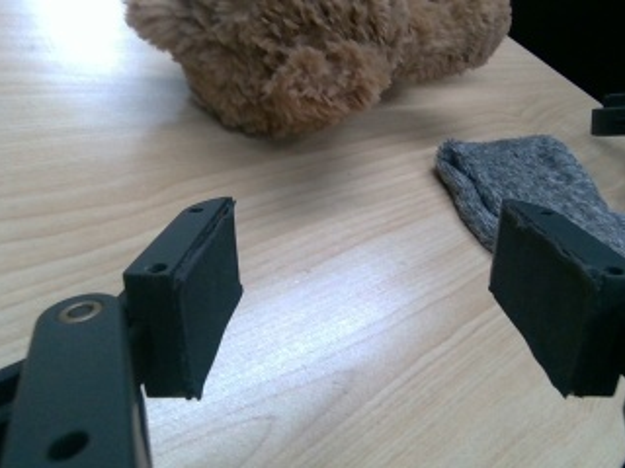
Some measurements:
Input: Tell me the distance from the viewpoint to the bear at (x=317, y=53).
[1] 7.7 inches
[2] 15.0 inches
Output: 1
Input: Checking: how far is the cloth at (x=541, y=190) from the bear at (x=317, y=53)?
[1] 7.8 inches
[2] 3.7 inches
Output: 1
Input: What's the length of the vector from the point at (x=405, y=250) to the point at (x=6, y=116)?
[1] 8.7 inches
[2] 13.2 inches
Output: 1
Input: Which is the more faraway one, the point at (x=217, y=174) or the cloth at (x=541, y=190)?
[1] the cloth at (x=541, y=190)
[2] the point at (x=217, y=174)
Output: 1
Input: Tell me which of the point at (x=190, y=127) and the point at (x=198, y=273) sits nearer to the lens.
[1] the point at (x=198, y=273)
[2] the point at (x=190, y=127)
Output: 1
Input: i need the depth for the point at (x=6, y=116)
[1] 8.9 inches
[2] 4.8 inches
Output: 1
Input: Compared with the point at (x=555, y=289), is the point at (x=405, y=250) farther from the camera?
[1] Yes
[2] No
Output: 1
